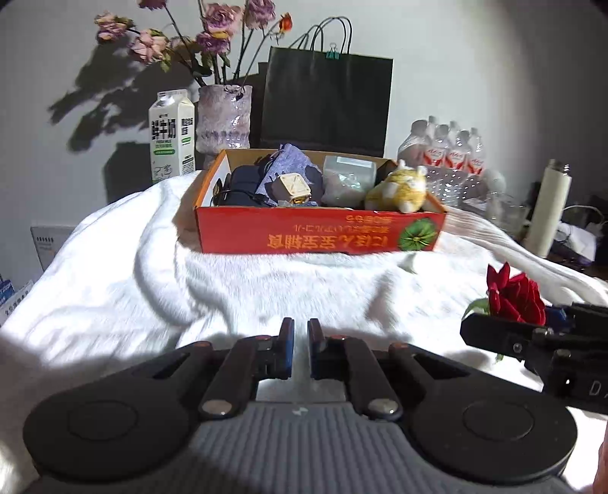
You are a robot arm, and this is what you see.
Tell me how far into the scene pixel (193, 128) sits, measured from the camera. 52.3 cm
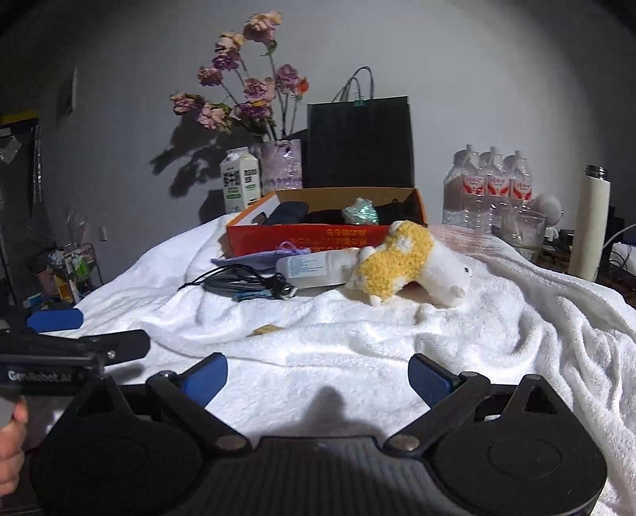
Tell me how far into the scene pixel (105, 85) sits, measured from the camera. 94.0 cm
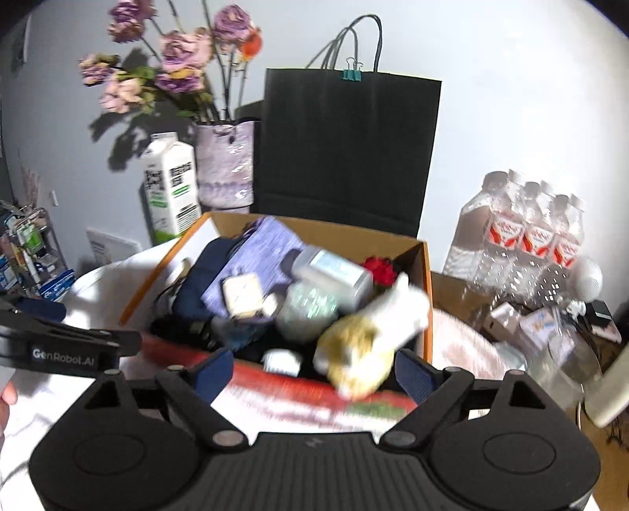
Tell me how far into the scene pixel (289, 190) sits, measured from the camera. 42.9 cm
